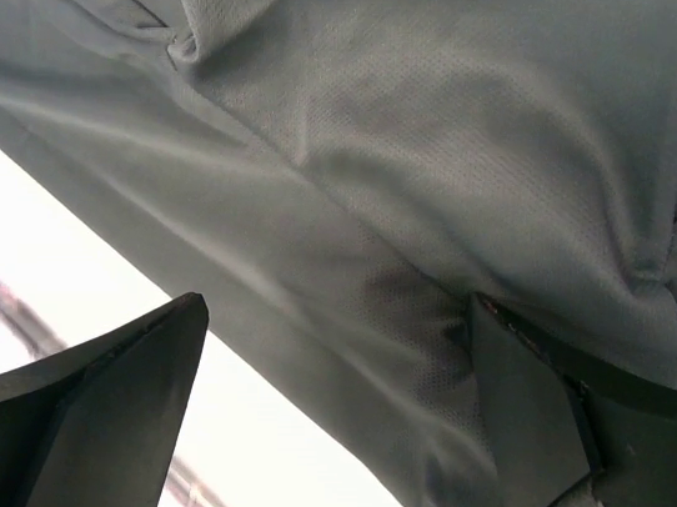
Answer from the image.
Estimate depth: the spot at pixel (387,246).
15.5 cm.
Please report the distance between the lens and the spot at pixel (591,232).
About 11.5 cm from the camera.
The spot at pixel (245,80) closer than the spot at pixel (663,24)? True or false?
False
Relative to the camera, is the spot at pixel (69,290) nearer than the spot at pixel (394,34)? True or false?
False
